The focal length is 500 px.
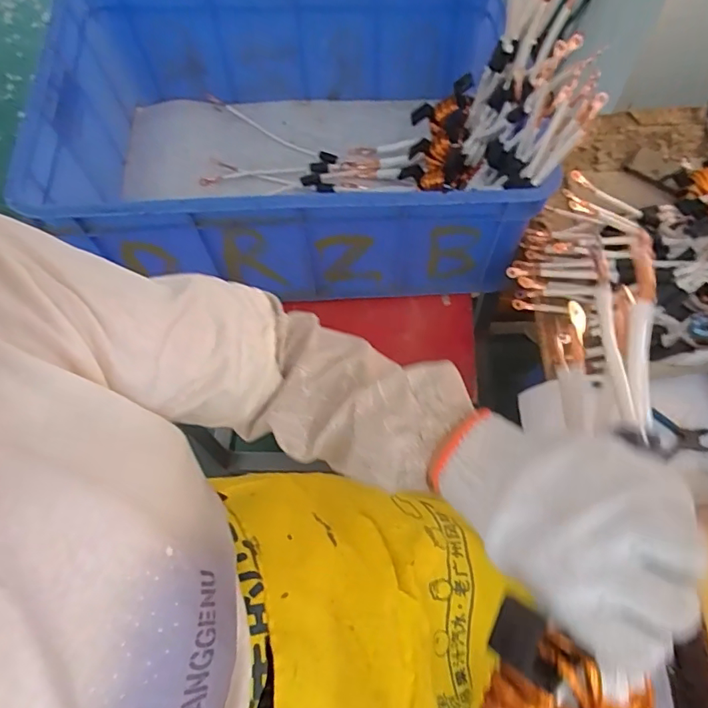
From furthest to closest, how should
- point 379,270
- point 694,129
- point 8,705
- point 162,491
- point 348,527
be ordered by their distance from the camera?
point 694,129 → point 379,270 → point 348,527 → point 162,491 → point 8,705

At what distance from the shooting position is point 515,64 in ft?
2.159

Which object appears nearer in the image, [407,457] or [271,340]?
[407,457]

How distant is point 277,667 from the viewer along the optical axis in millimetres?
362

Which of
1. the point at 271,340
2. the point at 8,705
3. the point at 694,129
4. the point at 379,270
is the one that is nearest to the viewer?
the point at 8,705

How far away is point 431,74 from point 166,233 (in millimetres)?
515

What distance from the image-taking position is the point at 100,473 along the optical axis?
244mm

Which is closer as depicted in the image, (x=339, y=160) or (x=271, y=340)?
(x=271, y=340)

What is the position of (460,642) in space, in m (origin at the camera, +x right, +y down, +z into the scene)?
(0.113, 0.305, 0.500)

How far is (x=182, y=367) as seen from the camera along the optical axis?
0.992 feet

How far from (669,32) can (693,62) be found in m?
0.110

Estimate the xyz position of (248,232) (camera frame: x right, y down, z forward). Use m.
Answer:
(-0.122, -0.141, 0.629)

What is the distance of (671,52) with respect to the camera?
4.310ft

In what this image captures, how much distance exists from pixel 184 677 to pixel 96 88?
2.716ft

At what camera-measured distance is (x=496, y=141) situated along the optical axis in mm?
690

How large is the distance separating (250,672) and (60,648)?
163mm

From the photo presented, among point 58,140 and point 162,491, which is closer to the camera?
point 162,491

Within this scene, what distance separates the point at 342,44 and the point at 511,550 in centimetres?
84.8

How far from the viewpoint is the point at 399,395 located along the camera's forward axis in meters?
0.309

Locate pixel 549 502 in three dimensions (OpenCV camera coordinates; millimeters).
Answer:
(93, 70, 225)

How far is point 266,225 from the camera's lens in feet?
2.026

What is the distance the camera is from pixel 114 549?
0.241 metres

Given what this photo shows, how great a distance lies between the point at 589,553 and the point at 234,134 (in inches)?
34.19
